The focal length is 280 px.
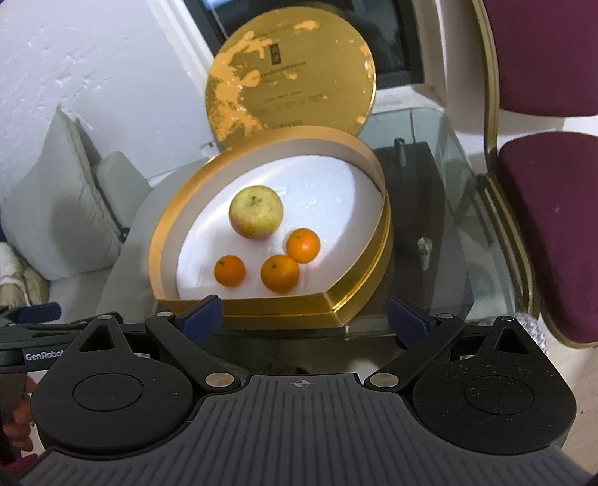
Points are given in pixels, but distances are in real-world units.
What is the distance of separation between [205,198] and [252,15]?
44.0cm

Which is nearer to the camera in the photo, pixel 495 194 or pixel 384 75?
pixel 495 194

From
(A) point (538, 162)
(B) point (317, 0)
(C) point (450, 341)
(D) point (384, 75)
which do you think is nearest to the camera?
(C) point (450, 341)

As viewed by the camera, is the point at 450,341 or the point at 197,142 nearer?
the point at 450,341

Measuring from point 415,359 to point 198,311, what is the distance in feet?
0.265

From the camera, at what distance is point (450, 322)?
0.271 feet

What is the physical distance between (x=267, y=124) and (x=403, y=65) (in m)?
0.358

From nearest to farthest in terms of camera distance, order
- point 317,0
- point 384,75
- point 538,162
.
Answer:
1. point 538,162
2. point 317,0
3. point 384,75

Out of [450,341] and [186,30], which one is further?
[186,30]

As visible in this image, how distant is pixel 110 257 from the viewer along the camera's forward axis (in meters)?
0.596

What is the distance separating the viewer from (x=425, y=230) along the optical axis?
0.365 metres

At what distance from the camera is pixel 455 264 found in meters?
0.326

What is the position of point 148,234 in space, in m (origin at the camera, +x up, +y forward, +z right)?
(0.011, 0.548, -0.346)

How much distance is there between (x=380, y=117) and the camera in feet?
1.919

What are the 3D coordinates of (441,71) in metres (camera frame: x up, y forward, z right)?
(0.335, 0.428, 0.271)

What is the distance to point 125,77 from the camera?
1.478ft

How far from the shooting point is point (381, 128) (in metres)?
0.558

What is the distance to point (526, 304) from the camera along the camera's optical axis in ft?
0.896

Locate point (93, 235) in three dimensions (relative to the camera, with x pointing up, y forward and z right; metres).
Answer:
(0.012, 0.554, -0.536)

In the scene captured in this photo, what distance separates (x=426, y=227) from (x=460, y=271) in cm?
8.1

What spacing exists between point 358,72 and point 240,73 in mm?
250

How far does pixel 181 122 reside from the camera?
0.547 meters

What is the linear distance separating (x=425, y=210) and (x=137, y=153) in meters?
0.693
